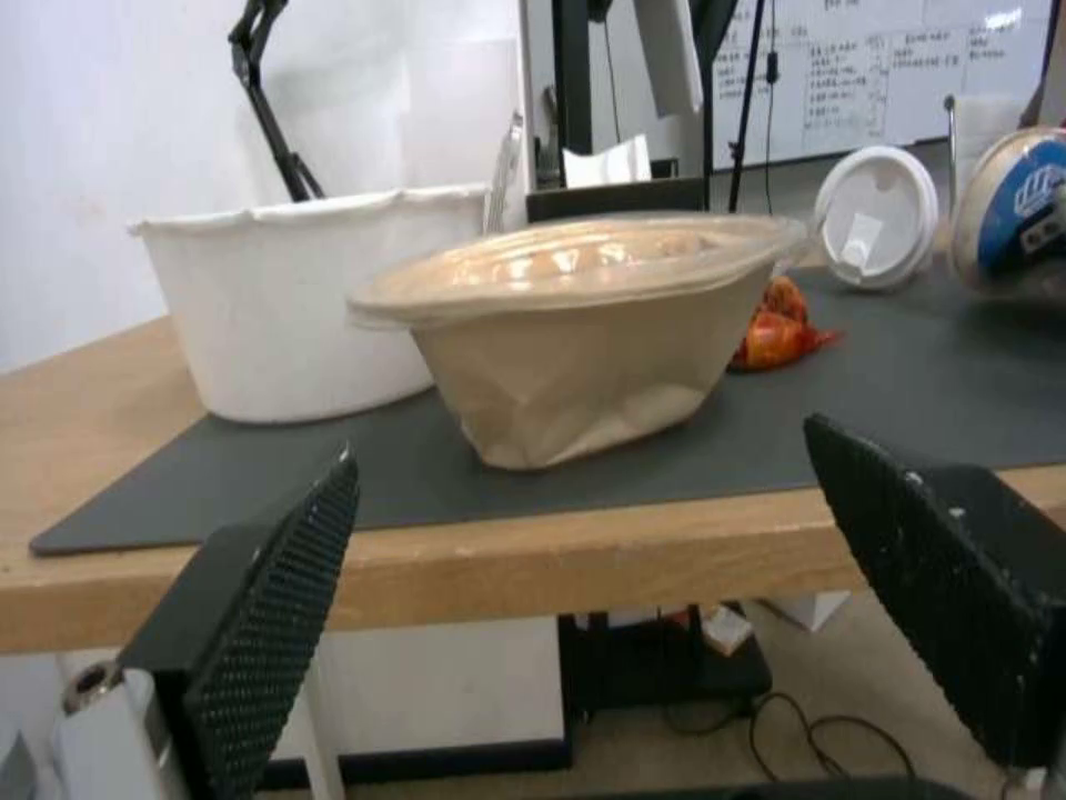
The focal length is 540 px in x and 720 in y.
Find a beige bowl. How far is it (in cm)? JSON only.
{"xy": [560, 362], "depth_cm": 20.0}
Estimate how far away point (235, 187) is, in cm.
78.4
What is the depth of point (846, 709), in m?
1.123
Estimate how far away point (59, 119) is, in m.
0.769
